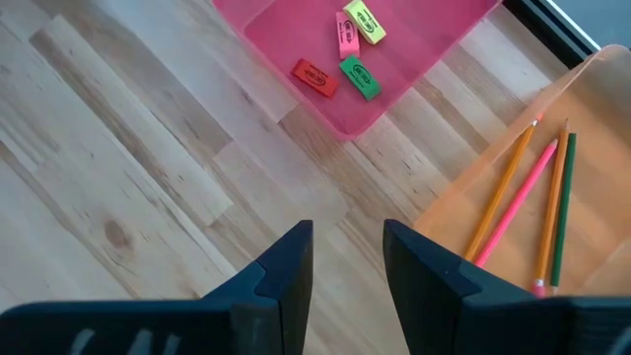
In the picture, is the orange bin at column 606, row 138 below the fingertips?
no
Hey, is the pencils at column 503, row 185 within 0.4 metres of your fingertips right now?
yes
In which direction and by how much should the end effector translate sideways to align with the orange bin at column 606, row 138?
right: 0.296 metres
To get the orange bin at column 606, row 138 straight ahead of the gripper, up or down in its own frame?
down
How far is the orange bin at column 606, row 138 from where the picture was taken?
about 0.341 metres
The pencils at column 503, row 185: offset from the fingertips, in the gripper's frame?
right: 0.179 metres; down: 0.067 metres; forward: 0.213 metres
